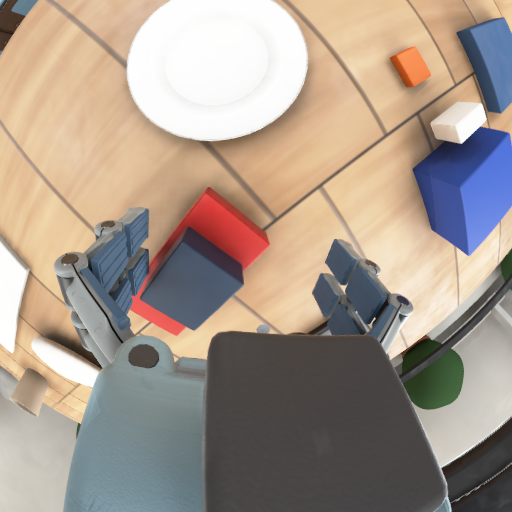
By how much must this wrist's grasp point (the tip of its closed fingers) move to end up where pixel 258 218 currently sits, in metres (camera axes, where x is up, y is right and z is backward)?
(0.029, 0.013, -0.028)

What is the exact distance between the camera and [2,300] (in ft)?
0.584

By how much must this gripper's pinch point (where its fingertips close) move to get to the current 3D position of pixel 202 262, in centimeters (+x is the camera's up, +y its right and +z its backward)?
(-0.4, -2.2, 1.2)

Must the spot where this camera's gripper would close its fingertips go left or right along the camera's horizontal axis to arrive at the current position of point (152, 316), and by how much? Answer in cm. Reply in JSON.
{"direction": "left", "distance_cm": 8.3}

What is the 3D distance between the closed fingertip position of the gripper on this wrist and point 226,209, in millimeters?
32

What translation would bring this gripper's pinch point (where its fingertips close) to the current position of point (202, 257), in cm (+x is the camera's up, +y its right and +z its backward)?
(-0.1, -2.1, 1.4)

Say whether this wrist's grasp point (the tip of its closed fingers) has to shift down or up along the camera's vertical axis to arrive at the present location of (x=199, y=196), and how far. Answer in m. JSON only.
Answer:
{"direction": "up", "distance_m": 0.044}

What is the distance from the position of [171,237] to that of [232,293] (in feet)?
0.191

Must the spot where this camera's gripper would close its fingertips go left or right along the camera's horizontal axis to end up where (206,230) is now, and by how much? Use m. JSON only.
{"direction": "left", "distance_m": 0.023}

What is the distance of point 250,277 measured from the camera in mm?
205

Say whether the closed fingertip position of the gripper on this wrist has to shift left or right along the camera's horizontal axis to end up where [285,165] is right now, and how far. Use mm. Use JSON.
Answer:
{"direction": "right", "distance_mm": 33}

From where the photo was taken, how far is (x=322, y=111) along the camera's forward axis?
0.458ft

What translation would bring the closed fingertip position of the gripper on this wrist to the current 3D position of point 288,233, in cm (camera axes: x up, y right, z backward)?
(1.8, 3.8, -3.7)

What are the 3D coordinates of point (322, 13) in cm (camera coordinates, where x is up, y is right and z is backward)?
(18.0, 4.9, -9.7)

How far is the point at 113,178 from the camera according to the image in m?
0.147

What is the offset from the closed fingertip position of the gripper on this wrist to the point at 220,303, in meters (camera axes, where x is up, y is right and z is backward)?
(-0.033, -0.013, -0.005)

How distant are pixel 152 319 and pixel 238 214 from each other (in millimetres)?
124

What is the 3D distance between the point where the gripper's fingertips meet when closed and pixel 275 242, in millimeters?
50

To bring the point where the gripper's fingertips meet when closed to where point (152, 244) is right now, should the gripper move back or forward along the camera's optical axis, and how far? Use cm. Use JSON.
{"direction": "forward", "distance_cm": 3.0}

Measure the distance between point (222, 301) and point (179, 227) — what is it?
0.193 feet
